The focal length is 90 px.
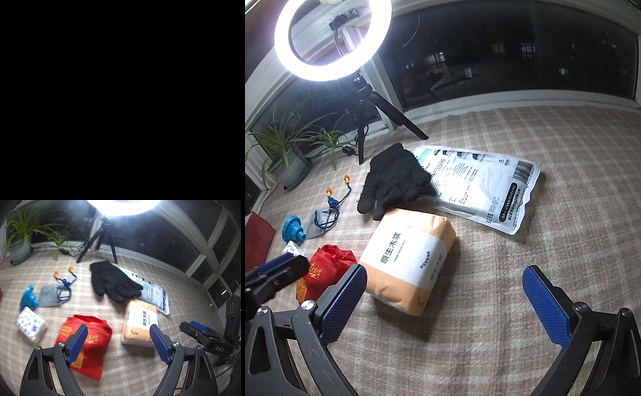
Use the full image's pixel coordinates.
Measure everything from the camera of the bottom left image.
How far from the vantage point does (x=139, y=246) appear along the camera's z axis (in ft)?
1.57

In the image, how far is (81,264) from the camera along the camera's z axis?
0.31 meters

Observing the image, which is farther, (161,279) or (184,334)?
(161,279)

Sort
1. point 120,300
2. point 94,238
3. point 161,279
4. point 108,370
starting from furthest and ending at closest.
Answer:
point 161,279 > point 94,238 > point 120,300 > point 108,370

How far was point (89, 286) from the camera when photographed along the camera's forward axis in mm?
266

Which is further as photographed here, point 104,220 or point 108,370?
point 104,220

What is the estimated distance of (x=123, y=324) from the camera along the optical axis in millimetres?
216

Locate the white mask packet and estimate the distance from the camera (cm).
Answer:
(152, 290), 31.5 cm

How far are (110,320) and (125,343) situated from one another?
66 mm

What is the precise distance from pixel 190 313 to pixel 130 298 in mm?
377

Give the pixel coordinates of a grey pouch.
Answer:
(48, 295)

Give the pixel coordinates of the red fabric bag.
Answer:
(87, 341)

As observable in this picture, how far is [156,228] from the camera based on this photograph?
37.9 cm

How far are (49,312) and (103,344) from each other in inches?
6.02

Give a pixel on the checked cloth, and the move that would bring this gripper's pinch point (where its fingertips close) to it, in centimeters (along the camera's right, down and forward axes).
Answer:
(120, 373), offset (0.5, 12.0, 2.1)

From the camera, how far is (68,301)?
0.21 meters

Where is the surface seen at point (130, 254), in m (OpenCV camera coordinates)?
(0.069, -0.269, 0.491)

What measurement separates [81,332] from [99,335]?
5.6 cm

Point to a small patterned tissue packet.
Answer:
(30,324)

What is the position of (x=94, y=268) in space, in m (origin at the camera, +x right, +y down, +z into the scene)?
(-0.080, -0.104, 0.290)

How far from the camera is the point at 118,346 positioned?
190mm

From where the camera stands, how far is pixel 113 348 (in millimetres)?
184

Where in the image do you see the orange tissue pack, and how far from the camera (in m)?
(139, 324), 0.187 m
